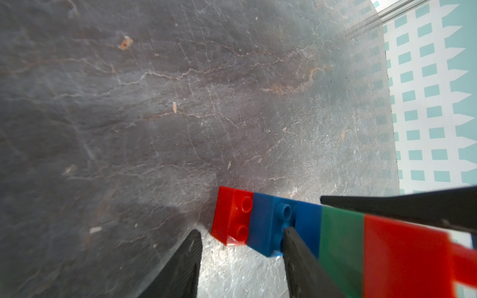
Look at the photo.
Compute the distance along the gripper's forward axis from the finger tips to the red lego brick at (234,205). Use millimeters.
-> 15 mm.
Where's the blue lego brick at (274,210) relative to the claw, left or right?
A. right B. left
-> A
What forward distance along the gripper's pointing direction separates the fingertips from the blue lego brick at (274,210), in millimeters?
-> 9 mm.
